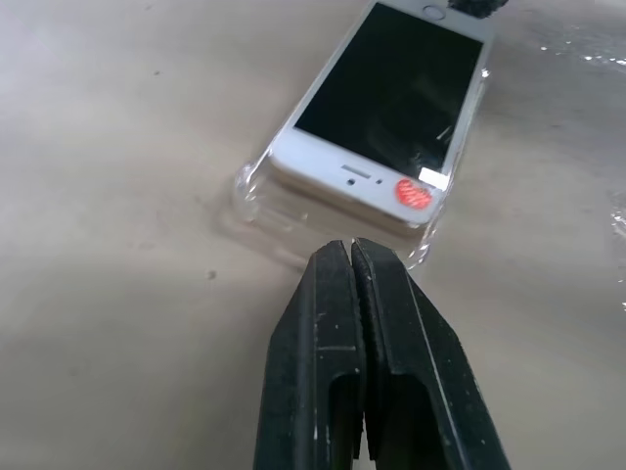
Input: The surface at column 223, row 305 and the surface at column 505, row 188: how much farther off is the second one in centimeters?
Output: 3.7 centimeters.
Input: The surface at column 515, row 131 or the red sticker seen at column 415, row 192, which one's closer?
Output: The red sticker seen at column 415, row 192.
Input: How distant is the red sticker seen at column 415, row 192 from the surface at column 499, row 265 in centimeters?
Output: 3.2 centimeters.
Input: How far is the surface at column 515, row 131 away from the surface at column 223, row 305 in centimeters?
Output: 12.7 centimeters.
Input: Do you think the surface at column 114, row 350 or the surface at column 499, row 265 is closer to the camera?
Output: The surface at column 114, row 350.
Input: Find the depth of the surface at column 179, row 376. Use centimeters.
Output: 8.2 centimeters.
